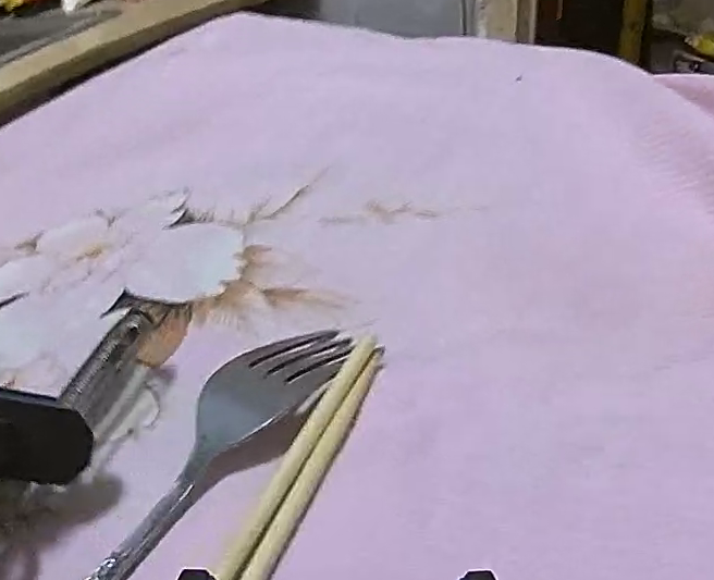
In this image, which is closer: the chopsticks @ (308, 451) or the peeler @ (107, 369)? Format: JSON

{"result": "chopsticks"}

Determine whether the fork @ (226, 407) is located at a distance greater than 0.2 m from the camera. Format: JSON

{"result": false}

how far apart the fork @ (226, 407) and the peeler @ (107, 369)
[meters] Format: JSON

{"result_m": 0.050}

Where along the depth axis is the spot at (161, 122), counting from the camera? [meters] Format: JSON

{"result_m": 0.354}

